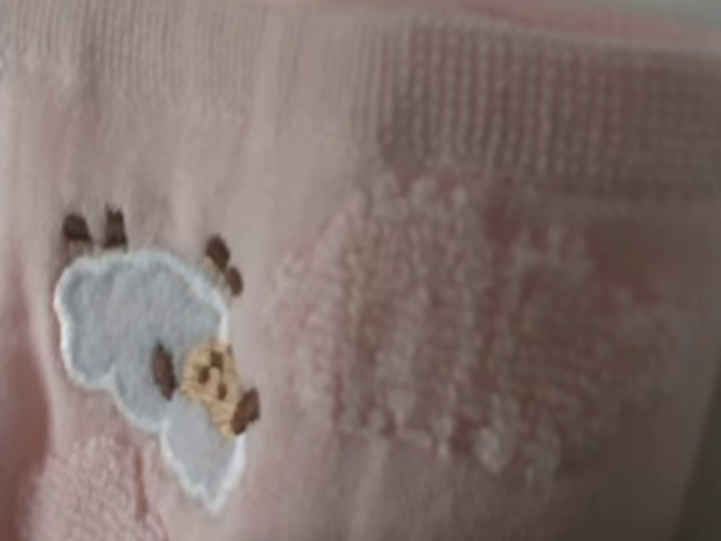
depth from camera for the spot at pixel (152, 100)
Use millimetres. 124 mm
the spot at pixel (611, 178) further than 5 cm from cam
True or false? true
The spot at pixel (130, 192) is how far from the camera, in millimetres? 133 mm
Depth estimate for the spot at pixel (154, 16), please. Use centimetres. 12.5 cm
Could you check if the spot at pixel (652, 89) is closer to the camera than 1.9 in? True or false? false
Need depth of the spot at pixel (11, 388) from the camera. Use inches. 5.9 in
